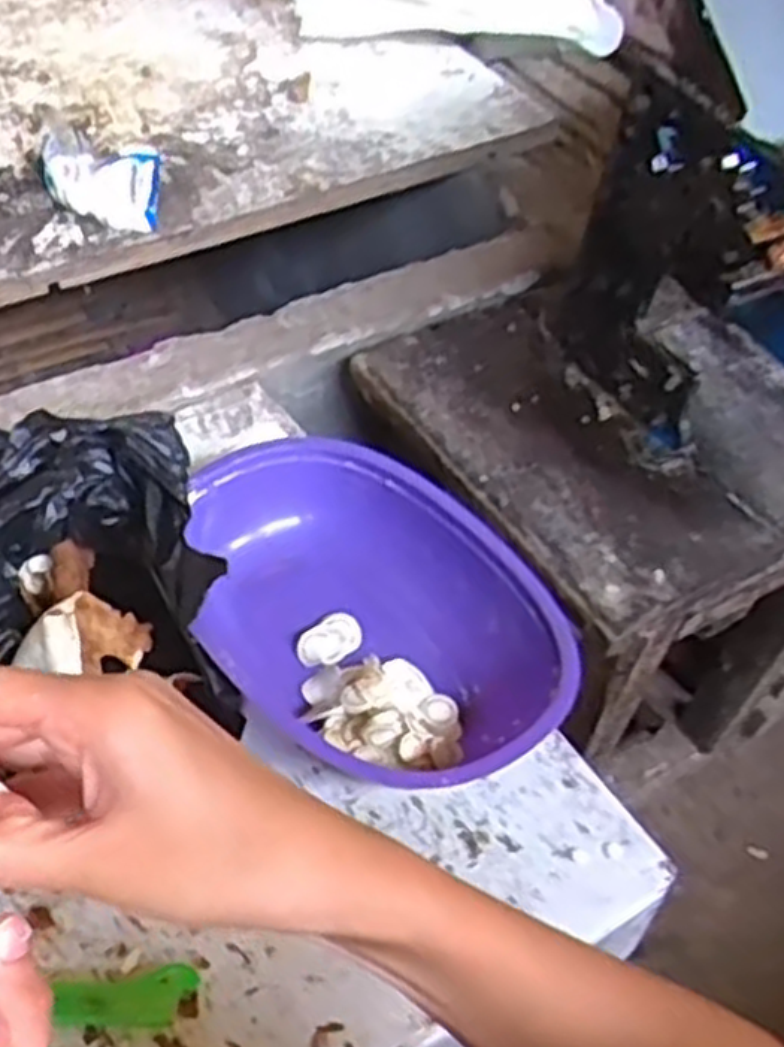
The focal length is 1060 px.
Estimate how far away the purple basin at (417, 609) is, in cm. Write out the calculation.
Edges: (190, 626), (575, 629)
Physical size ~ 26.7 cm
Apparent size = sqrt((575 - 190)**2 + (629 - 626)**2) = 385 px
Distance = focal length * physical size / apparent size = 1060 * 26.7 / 385 = 73.5 cm
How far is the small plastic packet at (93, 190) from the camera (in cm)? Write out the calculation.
Edges: (41, 175), (162, 175)
Physical size ~ 11.3 cm
Apparent size = 162 - 41 = 121 px
Distance = focal length * physical size / apparent size = 1060 * 11.3 / 121 = 99.0 cm
